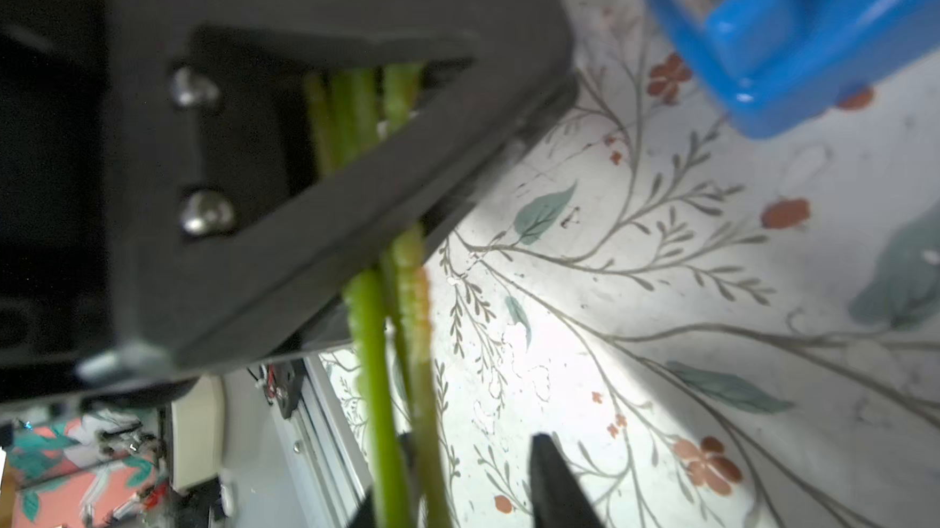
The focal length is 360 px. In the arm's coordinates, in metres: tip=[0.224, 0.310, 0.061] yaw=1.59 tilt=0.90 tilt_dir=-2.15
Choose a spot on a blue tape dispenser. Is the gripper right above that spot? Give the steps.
Blue tape dispenser: at (791, 20)
Spot straight below the gripper: (579, 401)
Gap right in the picture ~ 0.062 m
Gap up in the picture ~ 0.087 m
Picture right, in the arm's axes = (cos(yaw), sin(yaw)) = (cos(1.59), sin(1.59)) = (-0.019, 1.000)
Picture up, in the arm's axes = (-sin(yaw), cos(yaw)) = (-1.000, -0.019)
Move = gap right * picture right + gap up * picture up = 0.062 * (-0.019, 1.000) + 0.087 * (-1.000, -0.019) = (-0.088, 0.060) m
Target = tip + move = (0.224, 0.310) + (-0.088, 0.060) = (0.136, 0.370) m
Length of the move = sqrt((-0.088)**2 + 0.060**2) = 0.107 m
Lined up (within 0.02 m)? 0.107 >= 0.02, so no
